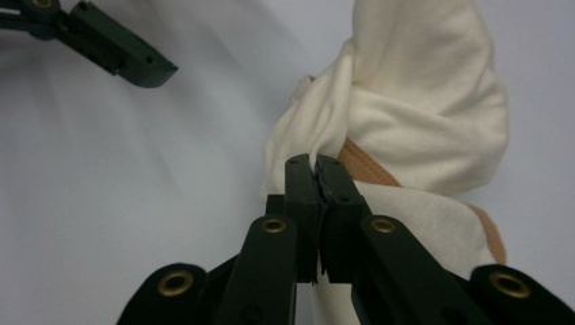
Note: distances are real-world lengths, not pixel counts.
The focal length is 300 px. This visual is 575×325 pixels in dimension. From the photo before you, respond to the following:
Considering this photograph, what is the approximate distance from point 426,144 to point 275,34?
0.482 ft

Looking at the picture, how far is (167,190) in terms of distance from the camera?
16.0 cm

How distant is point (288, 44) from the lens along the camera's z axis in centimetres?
21.5

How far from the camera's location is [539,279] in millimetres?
145

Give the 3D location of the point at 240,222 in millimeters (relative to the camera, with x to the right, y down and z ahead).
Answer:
(-24, 32, 153)

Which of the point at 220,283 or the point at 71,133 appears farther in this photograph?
the point at 71,133

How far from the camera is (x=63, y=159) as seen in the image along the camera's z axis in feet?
0.55

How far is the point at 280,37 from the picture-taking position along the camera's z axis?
0.22 metres

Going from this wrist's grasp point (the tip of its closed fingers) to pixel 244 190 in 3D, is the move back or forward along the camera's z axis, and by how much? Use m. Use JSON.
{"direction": "forward", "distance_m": 0.049}

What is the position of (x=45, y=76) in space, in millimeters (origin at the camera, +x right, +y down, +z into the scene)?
(-161, -57, 194)

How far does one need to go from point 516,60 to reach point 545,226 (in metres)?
0.13

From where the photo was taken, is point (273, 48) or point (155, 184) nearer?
point (155, 184)

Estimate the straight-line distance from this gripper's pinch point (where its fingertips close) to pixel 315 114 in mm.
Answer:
27

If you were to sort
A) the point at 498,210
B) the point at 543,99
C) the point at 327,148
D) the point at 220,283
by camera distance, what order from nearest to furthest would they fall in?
the point at 220,283 < the point at 327,148 < the point at 498,210 < the point at 543,99

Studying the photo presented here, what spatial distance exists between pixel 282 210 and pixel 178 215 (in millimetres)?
91

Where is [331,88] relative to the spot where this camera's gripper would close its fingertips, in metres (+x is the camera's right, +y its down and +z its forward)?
(0.009, -0.036, 0.006)

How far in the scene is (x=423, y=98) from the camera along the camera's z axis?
0.424ft

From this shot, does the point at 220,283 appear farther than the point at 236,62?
No

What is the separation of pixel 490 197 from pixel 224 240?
147mm

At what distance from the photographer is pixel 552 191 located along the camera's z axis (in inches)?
6.56

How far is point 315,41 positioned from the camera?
8.55 inches

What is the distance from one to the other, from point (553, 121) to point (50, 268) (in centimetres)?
30.0

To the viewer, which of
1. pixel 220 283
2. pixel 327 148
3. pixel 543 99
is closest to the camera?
pixel 220 283

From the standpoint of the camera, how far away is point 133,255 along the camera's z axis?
0.14 metres

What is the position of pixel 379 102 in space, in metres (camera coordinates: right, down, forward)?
(0.038, -0.025, 0.123)

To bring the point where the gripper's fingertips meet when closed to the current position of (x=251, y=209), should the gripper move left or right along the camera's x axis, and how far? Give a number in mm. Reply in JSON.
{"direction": "left", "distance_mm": 28}

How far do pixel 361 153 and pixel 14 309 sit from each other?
0.17 meters
